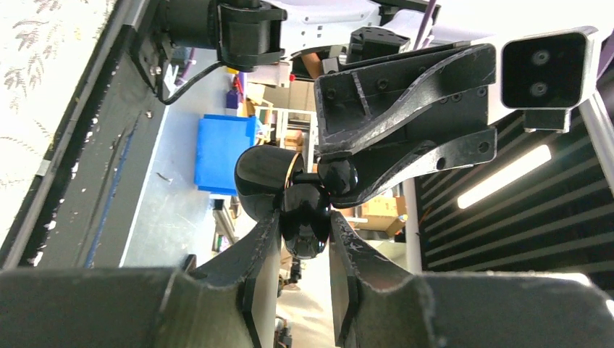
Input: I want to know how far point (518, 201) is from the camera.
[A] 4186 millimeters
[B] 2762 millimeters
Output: [B]
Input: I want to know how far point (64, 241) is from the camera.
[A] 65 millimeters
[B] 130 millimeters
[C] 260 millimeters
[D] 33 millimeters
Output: [C]
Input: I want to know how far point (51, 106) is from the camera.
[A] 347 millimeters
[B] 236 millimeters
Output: [B]
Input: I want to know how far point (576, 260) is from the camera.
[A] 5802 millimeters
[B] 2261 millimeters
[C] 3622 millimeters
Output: [B]
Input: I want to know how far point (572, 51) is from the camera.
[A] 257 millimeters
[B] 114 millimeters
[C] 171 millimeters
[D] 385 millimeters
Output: [C]
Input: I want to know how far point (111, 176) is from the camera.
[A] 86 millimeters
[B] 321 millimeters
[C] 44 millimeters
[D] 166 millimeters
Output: [B]
